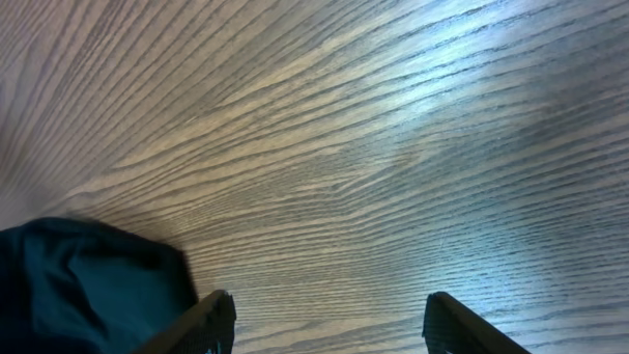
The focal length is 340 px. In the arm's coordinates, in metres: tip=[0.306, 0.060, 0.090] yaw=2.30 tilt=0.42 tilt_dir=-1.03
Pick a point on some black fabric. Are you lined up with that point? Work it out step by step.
Black fabric: at (97, 290)
Spot straight below the gripper: (404, 191)
Error right in the picture ~ -0.261 m
Error up in the picture ~ -0.129 m
Picture right, in the arm's axes = (cos(yaw), sin(yaw)) = (cos(2.30), sin(2.30)) = (-0.666, 0.746)
Picture up, in the arm's axes = (-sin(yaw), cos(yaw)) = (-0.746, -0.666)
Move = error right * picture right + error up * picture up = -0.261 * (-0.666, 0.746) + (-0.129) * (-0.746, -0.666) = (0.270, -0.109) m
Target = tip + move = (0.306, 0.060) + (0.270, -0.109) = (0.576, -0.049) m
Distance to move = sqrt(0.270**2 + (-0.109)**2) = 0.291 m
Lined up (within 0.02 m)? 0.291 >= 0.02, so no
